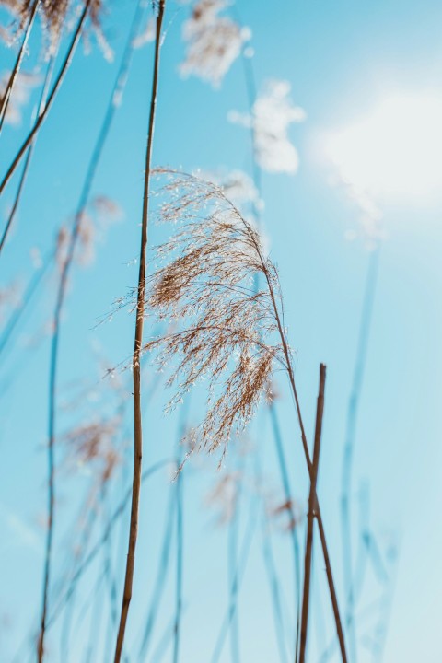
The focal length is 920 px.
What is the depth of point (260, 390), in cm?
109.8
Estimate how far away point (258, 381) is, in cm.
110.3
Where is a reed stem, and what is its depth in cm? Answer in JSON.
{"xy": [310, 518], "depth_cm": 99.5}
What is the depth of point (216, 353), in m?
1.110
